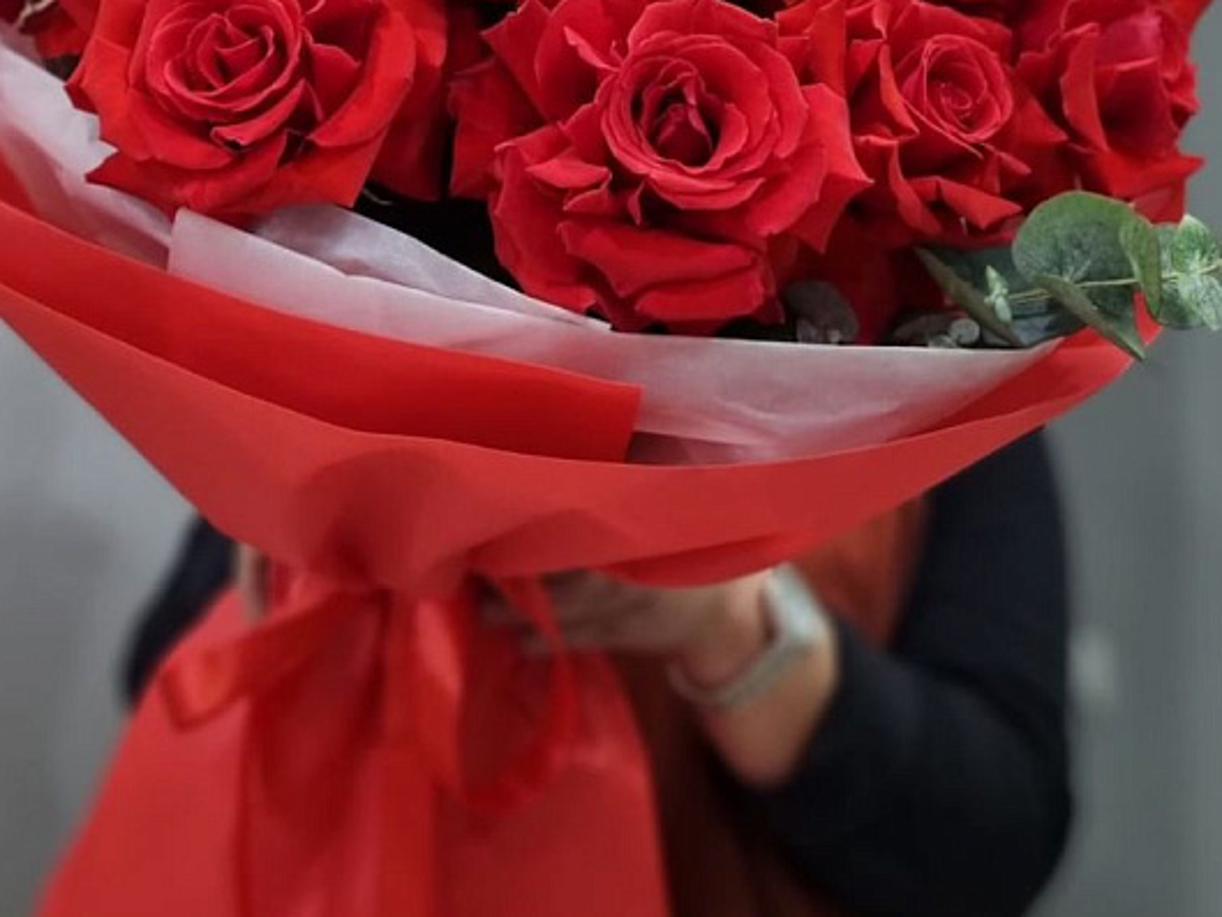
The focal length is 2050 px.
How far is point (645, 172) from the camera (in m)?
0.541
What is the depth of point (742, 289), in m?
0.551
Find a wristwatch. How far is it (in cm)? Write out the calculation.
Location: (777, 654)
Edges: (705, 707), (814, 594)
Size in pixels = √((814 − 705)² + (707 − 594)²) = 157 px
Real size ≈ 6.2 cm
Depth = focal length × real size ÷ size in pixels = 2050 × 6.2 ÷ 157 = 81.0 cm
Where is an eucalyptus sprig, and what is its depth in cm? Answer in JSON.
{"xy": [1091, 276], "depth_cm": 55.2}
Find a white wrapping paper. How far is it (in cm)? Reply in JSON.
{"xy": [479, 306], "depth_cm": 57.9}
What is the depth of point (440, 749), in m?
0.722
